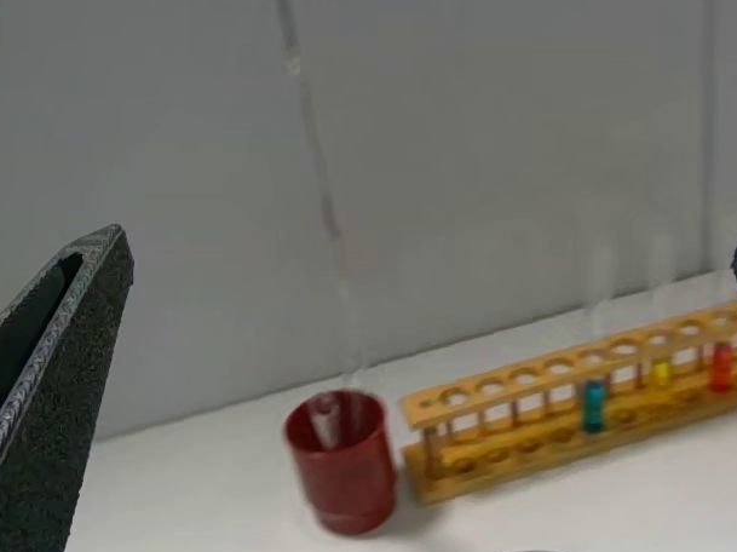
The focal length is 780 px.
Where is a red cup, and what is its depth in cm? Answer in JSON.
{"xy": [347, 476], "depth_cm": 57.7}
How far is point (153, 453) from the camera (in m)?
0.74
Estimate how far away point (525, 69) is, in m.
0.72
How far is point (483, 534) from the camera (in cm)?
58.1
